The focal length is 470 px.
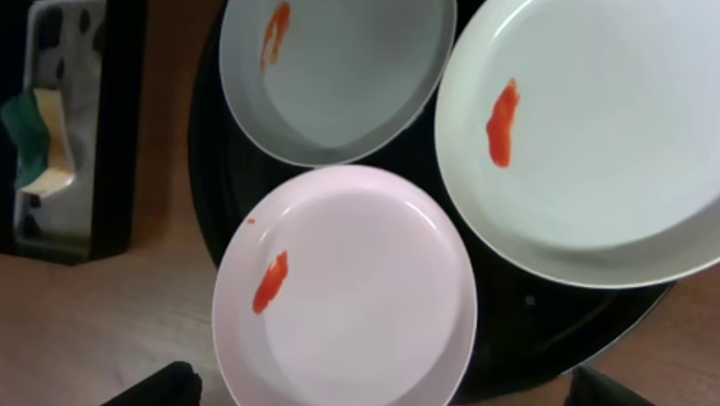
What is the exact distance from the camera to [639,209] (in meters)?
0.25

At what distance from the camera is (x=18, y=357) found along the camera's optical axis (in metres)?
0.52

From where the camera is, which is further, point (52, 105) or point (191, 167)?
point (52, 105)

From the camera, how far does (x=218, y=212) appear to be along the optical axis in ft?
1.27

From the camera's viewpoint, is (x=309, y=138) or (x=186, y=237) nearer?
(x=309, y=138)

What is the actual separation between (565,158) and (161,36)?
371 mm

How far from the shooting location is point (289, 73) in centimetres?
37.1

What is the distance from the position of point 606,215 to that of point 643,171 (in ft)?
0.10

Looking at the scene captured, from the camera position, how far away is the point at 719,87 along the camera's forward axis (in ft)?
0.79

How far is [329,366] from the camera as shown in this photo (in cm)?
32.9

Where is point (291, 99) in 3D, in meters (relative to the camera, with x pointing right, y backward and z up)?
(-0.052, -0.369, 0.080)

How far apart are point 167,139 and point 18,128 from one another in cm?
16.8

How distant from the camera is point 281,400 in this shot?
1.088 feet

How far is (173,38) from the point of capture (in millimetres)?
436

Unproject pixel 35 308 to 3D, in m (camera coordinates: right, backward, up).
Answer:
(-0.343, -0.506, -0.112)

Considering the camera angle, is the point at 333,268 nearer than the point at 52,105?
Yes

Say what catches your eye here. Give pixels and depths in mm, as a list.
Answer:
- bluish plate (341, 57): 351 mm
- tray (601, 325): 255 mm

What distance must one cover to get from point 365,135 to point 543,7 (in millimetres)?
139
